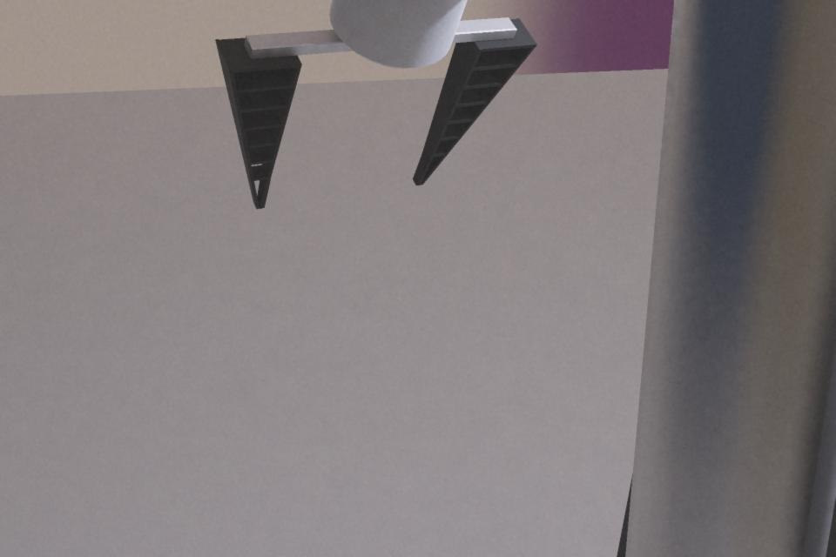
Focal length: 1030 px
Measured from the camera, the point at [788, 190] is 0.21 meters away.
The depth of the point at [428, 101] is 4.73 meters.
The point at [371, 390] sits 2.62 meters from the camera.
